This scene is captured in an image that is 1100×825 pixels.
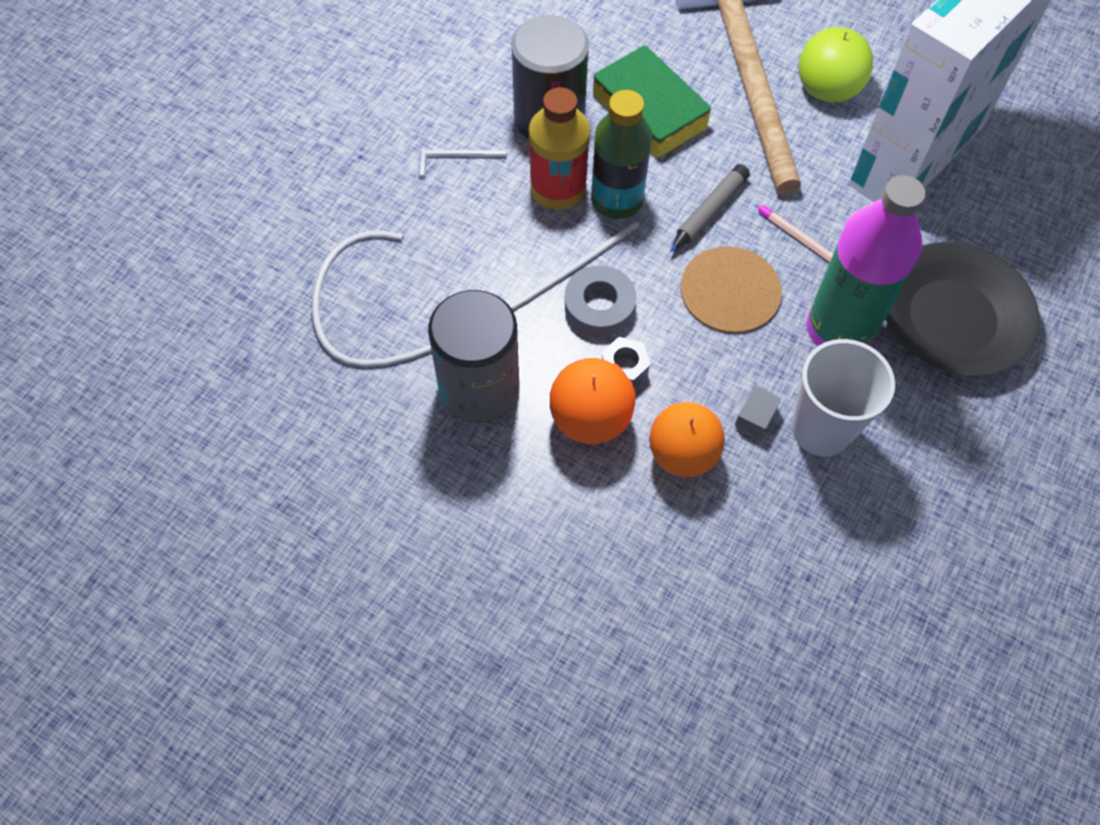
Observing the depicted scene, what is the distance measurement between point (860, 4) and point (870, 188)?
10.55 inches

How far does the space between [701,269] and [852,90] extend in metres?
0.257

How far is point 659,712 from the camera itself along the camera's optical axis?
85.9cm

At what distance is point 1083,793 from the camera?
83.4 cm

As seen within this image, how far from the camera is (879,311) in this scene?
937 millimetres

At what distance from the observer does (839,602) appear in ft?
2.953

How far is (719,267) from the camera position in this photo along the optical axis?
1043 millimetres

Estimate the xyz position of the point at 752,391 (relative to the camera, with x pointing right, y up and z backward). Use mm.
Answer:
(179, 18, -965)

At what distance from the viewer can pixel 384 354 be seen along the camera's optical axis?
1.002 meters

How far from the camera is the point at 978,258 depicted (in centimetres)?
103.4

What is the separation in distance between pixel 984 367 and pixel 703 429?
0.280 m

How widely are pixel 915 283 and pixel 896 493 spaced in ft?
0.712

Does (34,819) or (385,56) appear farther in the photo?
(385,56)

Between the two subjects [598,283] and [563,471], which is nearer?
[563,471]

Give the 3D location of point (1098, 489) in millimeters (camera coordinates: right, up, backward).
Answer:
(478, -67, -947)

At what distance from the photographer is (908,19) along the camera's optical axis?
1196 millimetres

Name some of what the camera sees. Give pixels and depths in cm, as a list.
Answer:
- hex key (456, 154): 110.1 cm
- box (943, 87): 92.6 cm

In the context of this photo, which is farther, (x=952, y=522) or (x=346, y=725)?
(x=952, y=522)
